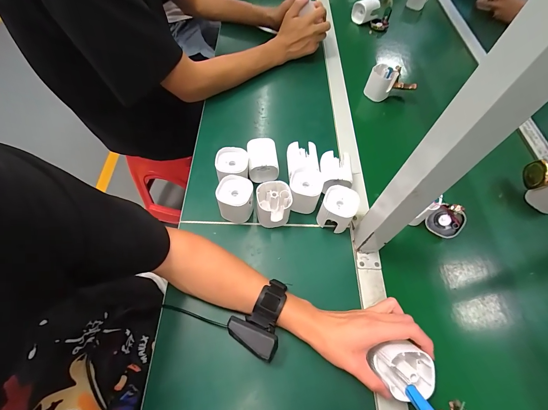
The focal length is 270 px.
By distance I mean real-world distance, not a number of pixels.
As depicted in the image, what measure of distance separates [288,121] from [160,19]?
1.019 feet

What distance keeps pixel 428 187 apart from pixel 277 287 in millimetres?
220

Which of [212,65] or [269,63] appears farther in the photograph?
[269,63]

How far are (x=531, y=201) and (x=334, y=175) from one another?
0.42 meters

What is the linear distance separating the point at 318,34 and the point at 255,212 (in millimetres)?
500

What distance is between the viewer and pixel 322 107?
611mm

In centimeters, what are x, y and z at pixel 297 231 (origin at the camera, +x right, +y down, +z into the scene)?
(4.2, 4.7, 47.1)

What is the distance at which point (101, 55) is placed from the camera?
459 mm

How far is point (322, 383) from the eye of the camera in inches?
14.12

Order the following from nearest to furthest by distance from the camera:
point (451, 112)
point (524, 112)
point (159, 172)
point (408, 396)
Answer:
point (524, 112)
point (451, 112)
point (408, 396)
point (159, 172)

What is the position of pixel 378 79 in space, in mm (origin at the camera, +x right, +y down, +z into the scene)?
(241, -291, 616)

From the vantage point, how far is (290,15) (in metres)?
0.65

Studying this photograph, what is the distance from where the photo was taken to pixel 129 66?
18.95 inches

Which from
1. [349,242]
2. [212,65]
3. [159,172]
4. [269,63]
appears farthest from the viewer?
[159,172]

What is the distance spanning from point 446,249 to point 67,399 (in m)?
0.76

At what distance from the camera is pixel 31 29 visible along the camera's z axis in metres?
0.47

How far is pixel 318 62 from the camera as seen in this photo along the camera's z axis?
2.290ft

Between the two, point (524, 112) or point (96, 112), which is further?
point (96, 112)

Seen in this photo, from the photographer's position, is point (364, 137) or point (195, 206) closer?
point (195, 206)

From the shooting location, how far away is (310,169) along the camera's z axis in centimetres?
46.9

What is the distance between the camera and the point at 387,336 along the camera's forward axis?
12.44 inches

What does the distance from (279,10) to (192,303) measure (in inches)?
31.08

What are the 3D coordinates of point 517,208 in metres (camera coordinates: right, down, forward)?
(0.509, 0.006, 0.558)
